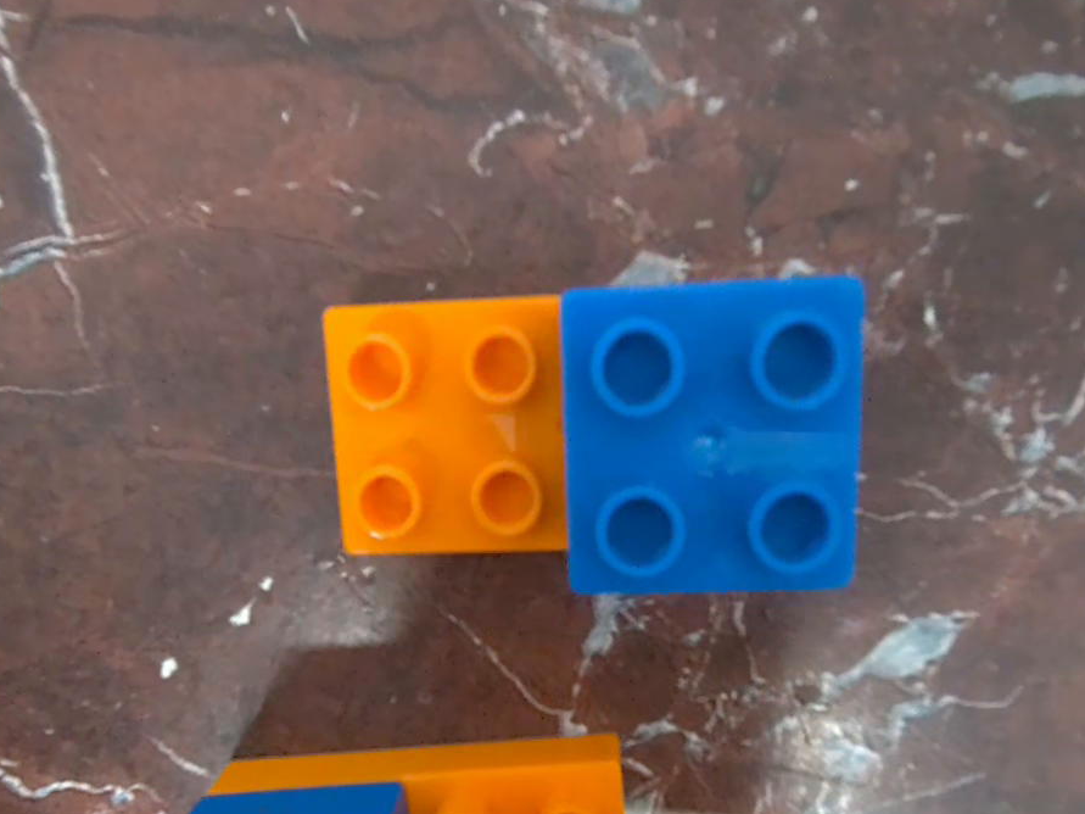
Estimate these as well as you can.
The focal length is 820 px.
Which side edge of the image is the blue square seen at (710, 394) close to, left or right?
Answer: Right.
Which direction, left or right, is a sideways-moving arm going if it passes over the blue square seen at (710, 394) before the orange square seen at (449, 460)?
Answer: Left.
